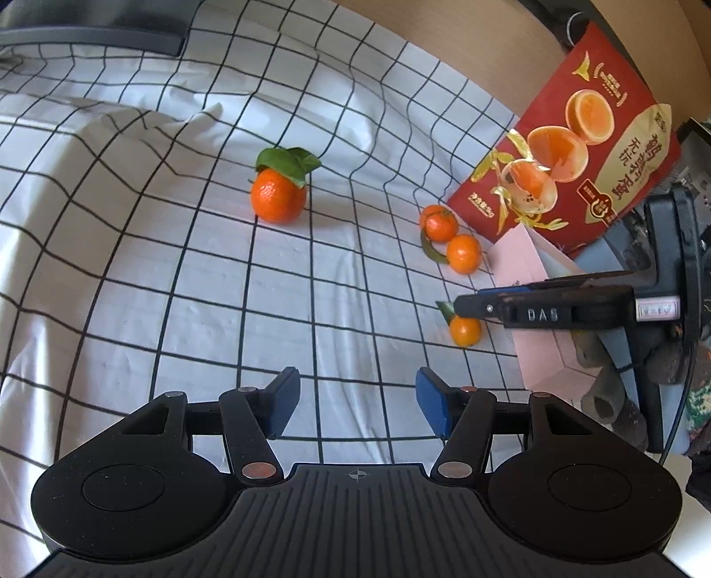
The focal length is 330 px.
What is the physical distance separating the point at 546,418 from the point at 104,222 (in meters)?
0.25

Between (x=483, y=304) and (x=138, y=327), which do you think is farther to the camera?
(x=483, y=304)

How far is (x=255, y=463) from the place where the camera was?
6.2 centimetres

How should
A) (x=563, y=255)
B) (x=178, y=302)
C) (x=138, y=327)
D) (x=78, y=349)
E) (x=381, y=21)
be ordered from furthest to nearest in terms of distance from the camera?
(x=563, y=255), (x=381, y=21), (x=178, y=302), (x=138, y=327), (x=78, y=349)

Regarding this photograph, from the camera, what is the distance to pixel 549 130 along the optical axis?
322 mm

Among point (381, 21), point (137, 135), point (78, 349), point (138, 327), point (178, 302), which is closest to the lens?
point (78, 349)

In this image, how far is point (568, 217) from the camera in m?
0.39

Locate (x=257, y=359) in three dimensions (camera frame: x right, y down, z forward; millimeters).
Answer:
(-57, 39, 185)

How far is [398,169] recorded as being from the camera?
0.37 meters

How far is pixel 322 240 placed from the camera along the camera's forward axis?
0.27 metres

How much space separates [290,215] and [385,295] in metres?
0.10

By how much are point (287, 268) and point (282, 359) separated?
0.07 meters

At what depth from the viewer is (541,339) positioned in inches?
11.68

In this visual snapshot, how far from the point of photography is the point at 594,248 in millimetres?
469

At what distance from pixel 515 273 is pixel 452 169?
17.5 cm

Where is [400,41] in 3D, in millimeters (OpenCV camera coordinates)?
(52, -295, 307)

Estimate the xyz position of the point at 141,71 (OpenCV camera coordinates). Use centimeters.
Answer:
(-22.4, -23.0, 23.3)

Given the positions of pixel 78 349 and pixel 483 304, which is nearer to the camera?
pixel 78 349

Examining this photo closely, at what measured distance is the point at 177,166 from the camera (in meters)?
0.23

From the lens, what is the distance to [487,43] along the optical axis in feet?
1.00

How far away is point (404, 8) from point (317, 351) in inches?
14.88

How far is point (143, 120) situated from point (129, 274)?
147mm

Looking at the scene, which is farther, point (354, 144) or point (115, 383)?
point (354, 144)
